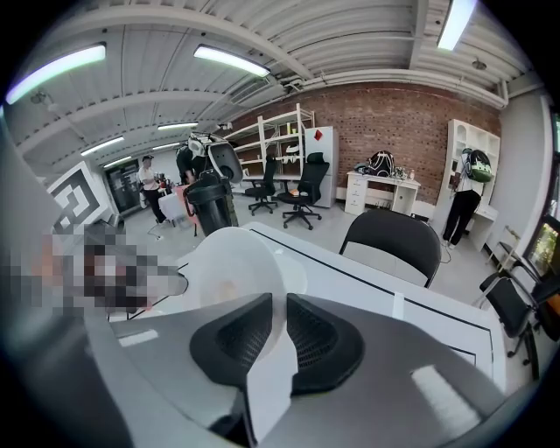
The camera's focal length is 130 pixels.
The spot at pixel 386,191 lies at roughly 2.03 m from the camera.
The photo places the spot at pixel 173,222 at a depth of 2.48 m.
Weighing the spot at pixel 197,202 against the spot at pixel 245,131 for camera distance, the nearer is the spot at pixel 197,202.
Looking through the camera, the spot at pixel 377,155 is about 1.60 m away.
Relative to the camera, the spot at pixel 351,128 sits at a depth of 1.99 m.
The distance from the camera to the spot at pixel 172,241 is 2.02 m.
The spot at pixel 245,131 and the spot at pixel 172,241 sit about 2.99 m from each other.
